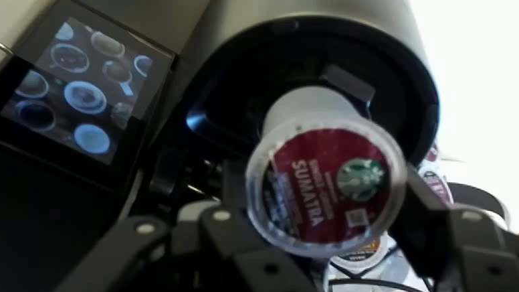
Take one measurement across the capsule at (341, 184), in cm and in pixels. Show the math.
Real size ≈ 4.7 cm
Edges: (255, 148), (399, 209)
Size in pixels = √((399 - 255)² + (209 - 148)²) = 156 px
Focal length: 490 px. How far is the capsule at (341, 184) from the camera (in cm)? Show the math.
Depth = focal length · real size / size in pixels = 490 · 4.7 / 156 = 14.8 cm
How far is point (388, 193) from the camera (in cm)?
14.5
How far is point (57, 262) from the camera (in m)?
0.27
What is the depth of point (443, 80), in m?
0.55
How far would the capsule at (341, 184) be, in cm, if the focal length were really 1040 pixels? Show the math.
Depth = focal length · real size / size in pixels = 1040 · 4.7 / 156 = 31.3 cm
